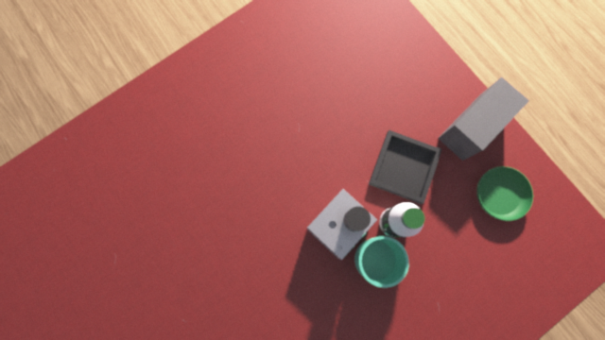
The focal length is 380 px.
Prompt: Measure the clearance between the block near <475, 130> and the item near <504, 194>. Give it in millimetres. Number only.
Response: 38

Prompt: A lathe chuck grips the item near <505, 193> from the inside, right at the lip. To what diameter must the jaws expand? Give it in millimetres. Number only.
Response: 88

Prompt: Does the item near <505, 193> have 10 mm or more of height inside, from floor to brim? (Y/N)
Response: Y

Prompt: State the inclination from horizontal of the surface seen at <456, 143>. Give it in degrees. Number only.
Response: 90

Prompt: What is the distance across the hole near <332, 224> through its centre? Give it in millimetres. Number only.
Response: 12

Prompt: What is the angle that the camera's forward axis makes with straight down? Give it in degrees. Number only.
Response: 11

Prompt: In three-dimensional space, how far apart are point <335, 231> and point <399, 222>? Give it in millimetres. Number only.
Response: 98

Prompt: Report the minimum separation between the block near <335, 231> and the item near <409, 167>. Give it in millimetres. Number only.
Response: 46

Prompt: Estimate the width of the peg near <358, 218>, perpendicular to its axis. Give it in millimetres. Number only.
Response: 35

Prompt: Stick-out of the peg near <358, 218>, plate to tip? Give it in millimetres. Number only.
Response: 39

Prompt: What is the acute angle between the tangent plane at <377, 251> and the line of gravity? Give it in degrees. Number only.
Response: 90

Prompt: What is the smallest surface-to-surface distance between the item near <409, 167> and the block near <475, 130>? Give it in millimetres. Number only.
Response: 18

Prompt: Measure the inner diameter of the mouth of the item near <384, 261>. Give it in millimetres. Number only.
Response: 67

